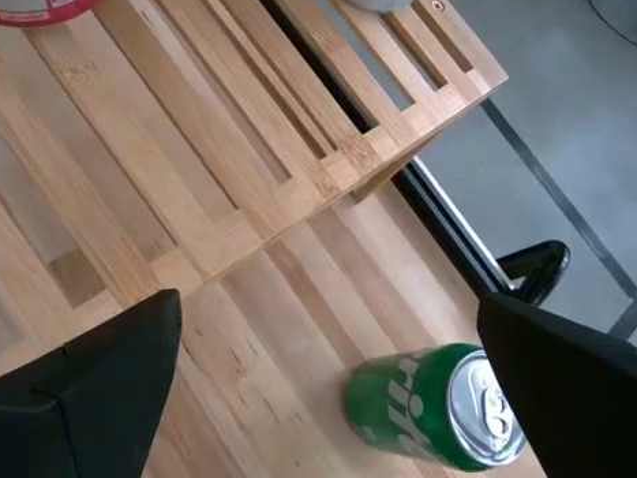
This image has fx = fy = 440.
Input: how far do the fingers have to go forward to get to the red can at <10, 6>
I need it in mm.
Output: The red can at <10, 6>: 66 mm.
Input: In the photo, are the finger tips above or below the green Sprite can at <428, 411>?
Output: In the photo, the finger tips are above the green Sprite can at <428, 411>.
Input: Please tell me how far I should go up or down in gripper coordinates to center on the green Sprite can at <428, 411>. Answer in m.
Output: It's 0.111 m down in the gripper's frame.
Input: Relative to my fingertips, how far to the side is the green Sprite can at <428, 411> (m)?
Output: Approximately 0.056 m to the right.
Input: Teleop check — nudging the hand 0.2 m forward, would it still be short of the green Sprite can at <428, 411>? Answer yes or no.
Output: no
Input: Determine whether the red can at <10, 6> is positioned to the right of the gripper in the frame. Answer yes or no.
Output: no
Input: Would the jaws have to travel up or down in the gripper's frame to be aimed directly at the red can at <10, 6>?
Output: Move up.
